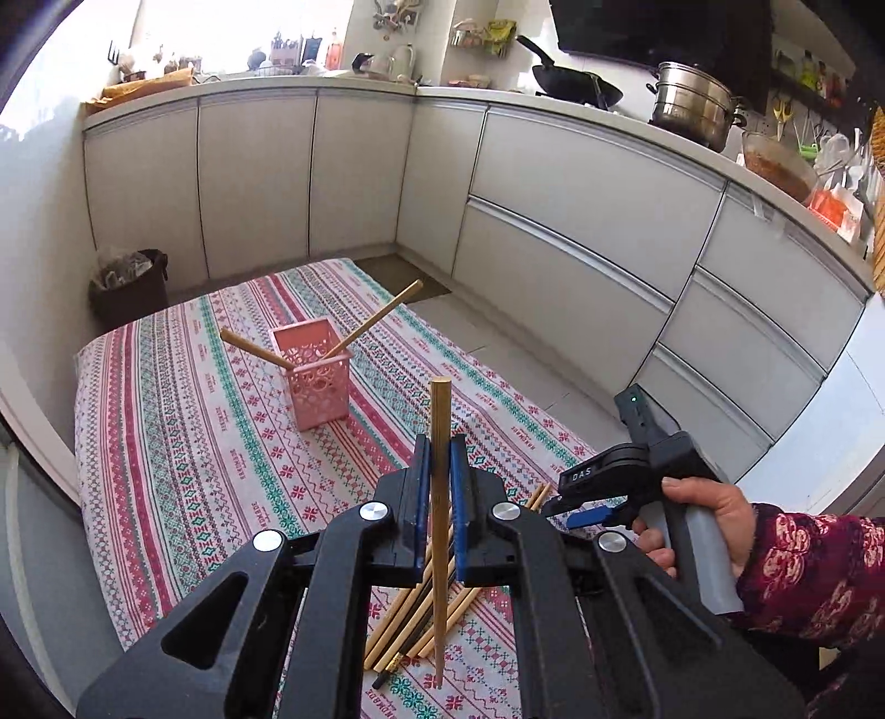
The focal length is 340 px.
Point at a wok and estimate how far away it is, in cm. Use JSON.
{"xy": [563, 83], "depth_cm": 76.2}
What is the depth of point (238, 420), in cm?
35.2
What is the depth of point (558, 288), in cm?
90.3
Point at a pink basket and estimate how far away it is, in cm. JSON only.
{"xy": [318, 385], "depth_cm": 33.8}
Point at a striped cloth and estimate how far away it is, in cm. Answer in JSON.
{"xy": [192, 453], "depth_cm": 30.1}
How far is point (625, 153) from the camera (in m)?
0.60
